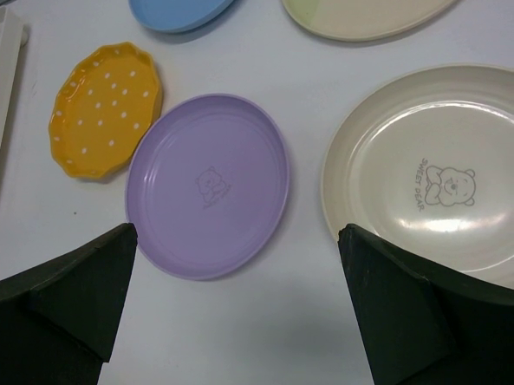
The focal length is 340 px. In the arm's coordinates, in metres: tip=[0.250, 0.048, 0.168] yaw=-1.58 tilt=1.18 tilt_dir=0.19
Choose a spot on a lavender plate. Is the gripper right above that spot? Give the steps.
Lavender plate: pixel (206, 193)
Where the gripper would land: (327, 255)
Offset right in the picture: about -0.125 m
Offset up in the picture: about 0.070 m
Picture right, in the arm's axes = (cos(yaw), sin(yaw)) = (cos(-1.58), sin(-1.58)) = (-0.009, -1.000)
Picture up, in the arm's axes = (-sin(yaw), cos(yaw)) = (1.000, -0.009)
Move = offset right * picture right + offset up * picture up = -0.125 * (-0.009, -1.000) + 0.070 * (1.000, -0.009) = (0.071, 0.124) m
New position = tip + move = (0.250, 0.048) + (0.071, 0.124) = (0.321, 0.172) m
Length of the move = sqrt(0.071^2 + 0.124^2) = 0.143 m
Lined up (within 0.02 m)? 0.143 >= 0.02, so no
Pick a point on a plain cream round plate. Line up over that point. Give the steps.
Plain cream round plate: pixel (339, 3)
Where the gripper would land: (327, 255)
Offset right in the picture: about 0.034 m
Offset up in the picture: about 0.260 m
Picture right, in the arm's axes = (cos(yaw), sin(yaw)) = (cos(-1.58), sin(-1.58)) = (-0.009, -1.000)
Picture up, in the arm's axes = (-sin(yaw), cos(yaw)) = (1.000, -0.009)
Move = offset right * picture right + offset up * picture up = 0.034 * (-0.009, -1.000) + 0.260 * (1.000, -0.009) = (0.260, -0.036) m
New position = tip + move = (0.250, 0.048) + (0.260, -0.036) = (0.510, 0.012) m
Length of the move = sqrt(0.260^2 + (-0.036)^2) = 0.262 m
Already lined up (within 0.02 m)? 0.262 >= 0.02, so no
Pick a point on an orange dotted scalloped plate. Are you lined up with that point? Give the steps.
Orange dotted scalloped plate: pixel (108, 102)
Where the gripper would land: (327, 255)
Offset right in the picture: about -0.282 m
Offset up in the picture: about 0.215 m
Picture right, in the arm's axes = (cos(yaw), sin(yaw)) = (cos(-1.58), sin(-1.58)) = (-0.009, -1.000)
Picture up, in the arm's axes = (-sin(yaw), cos(yaw)) = (1.000, -0.009)
Move = offset right * picture right + offset up * picture up = -0.282 * (-0.009, -1.000) + 0.215 * (1.000, -0.009) = (0.218, 0.280) m
New position = tip + move = (0.250, 0.048) + (0.218, 0.280) = (0.468, 0.328) m
Length of the move = sqrt(0.218^2 + 0.280^2) = 0.355 m
Lined up (within 0.02 m)? 0.355 >= 0.02, so no
